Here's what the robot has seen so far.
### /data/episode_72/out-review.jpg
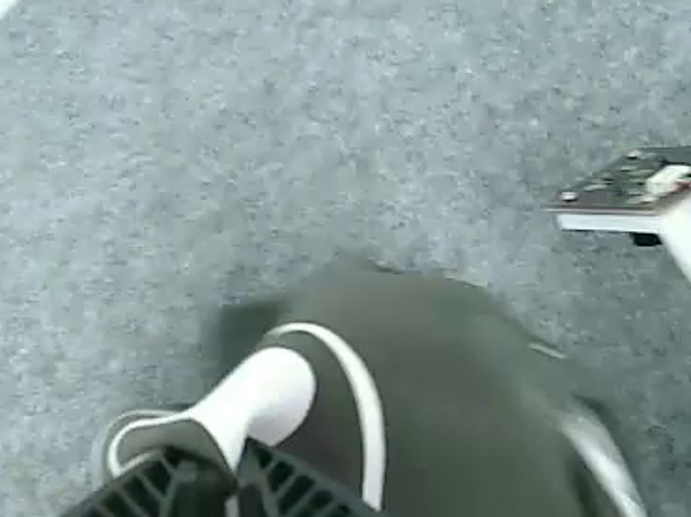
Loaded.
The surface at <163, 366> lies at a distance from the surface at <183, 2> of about 20 cm.
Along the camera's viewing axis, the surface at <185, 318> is 35 cm out.
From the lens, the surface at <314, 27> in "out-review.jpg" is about 43 cm away.
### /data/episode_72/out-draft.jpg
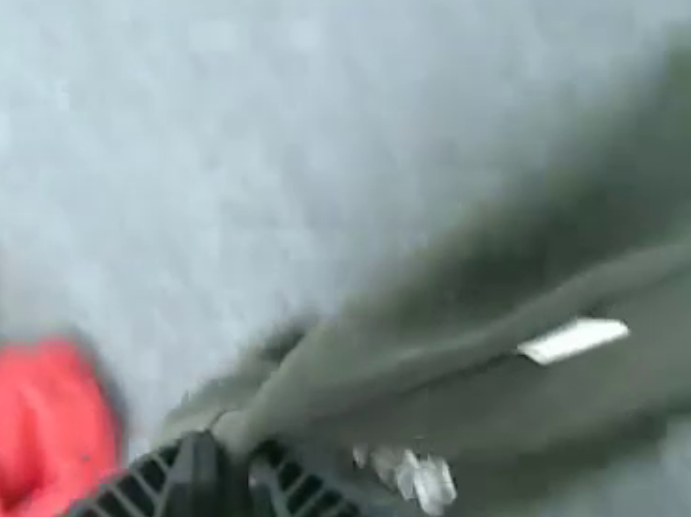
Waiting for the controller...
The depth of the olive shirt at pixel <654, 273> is 27 cm.
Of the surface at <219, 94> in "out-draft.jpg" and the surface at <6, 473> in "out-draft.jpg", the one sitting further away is the surface at <219, 94> in "out-draft.jpg".
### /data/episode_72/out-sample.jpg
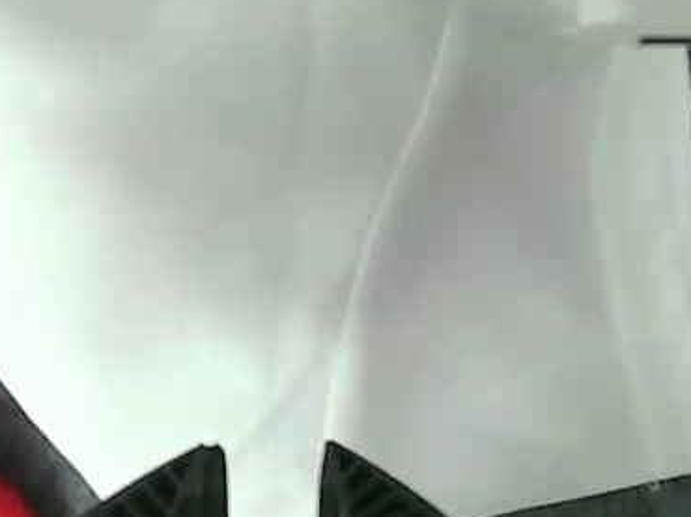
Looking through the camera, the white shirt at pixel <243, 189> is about 19 cm away.
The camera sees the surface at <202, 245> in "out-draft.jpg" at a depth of 35 cm.
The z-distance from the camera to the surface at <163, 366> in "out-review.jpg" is 34 cm.
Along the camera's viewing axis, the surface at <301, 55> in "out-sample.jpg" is 18 cm out.
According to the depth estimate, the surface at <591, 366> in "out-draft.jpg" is 27 cm from the camera.
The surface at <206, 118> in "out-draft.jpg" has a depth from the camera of 37 cm.
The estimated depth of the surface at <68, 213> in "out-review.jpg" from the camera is 38 cm.
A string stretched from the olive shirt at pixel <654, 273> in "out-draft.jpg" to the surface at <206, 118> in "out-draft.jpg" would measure 20 cm.
